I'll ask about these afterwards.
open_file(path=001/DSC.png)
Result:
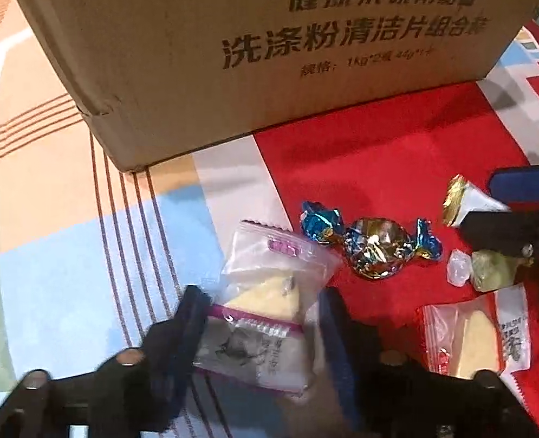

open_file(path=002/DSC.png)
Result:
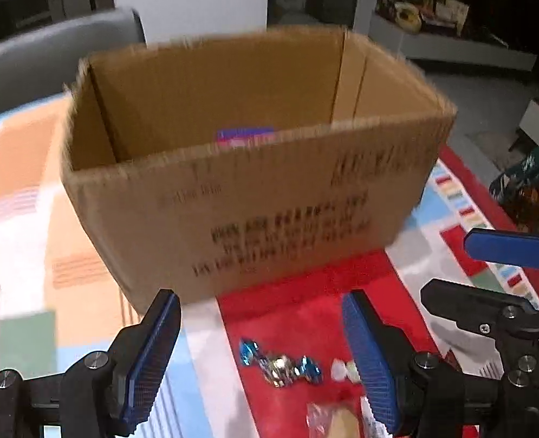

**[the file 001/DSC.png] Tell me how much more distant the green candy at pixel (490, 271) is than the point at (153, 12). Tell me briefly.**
It's 0.052 m farther away.

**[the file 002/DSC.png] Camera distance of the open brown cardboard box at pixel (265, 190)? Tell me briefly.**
Estimated at 0.175 m.

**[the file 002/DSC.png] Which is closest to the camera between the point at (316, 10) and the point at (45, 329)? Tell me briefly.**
Going with the point at (45, 329).

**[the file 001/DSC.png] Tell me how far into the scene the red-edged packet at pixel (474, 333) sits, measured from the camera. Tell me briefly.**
0.116 m or so.

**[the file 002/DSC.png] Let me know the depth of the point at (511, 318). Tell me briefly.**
The camera is 0.095 m from the point at (511, 318).

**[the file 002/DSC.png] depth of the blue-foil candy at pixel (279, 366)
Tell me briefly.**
0.217 m.

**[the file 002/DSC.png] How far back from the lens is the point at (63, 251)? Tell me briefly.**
I'd estimate 0.279 m.

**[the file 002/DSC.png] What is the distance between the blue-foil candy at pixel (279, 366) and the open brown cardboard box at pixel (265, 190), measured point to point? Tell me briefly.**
Around 0.126 m, point to point.

